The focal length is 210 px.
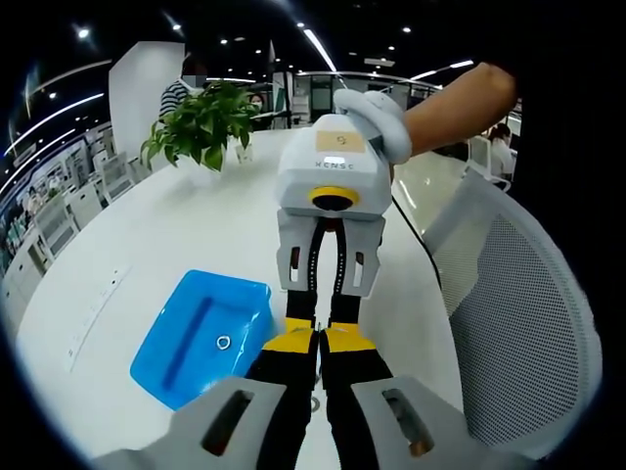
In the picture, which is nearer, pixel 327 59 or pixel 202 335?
pixel 202 335

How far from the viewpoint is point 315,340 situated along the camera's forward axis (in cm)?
10.0

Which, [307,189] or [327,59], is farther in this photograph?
[327,59]

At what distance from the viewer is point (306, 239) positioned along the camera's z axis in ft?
0.52

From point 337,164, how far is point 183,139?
1.841ft

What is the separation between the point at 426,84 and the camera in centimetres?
416.3

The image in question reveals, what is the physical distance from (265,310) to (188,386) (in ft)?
0.45

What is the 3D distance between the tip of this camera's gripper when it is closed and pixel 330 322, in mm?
38

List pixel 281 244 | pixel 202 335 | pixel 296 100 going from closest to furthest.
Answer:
pixel 281 244, pixel 202 335, pixel 296 100

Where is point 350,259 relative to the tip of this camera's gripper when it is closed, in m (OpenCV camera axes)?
(0.022, -0.040, 0.039)

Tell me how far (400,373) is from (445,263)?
231 mm

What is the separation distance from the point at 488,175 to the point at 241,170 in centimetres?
197.0

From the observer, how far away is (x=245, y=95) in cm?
50.8

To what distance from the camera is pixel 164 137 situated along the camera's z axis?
0.43 metres

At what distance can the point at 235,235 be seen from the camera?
38.1 centimetres

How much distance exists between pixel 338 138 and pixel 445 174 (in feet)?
12.91

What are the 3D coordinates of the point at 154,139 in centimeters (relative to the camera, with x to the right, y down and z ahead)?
(-48.7, -28.7, 42.1)

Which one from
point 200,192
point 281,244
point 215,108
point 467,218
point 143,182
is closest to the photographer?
point 281,244

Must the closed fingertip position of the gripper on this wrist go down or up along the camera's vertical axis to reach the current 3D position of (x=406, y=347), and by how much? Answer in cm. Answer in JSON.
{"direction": "down", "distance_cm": 7.3}

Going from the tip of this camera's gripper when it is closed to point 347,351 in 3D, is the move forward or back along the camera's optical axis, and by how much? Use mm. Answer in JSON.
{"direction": "back", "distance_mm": 35}

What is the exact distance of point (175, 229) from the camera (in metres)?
0.40

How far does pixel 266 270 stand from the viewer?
309 millimetres

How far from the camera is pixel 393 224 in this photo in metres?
0.41

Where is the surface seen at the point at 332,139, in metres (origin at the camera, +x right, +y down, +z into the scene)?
(0.008, -0.050, 0.100)

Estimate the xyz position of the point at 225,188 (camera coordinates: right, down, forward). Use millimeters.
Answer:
(-278, -143, 570)

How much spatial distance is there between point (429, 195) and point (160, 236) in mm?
2746

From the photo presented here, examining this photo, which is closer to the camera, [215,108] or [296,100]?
[215,108]
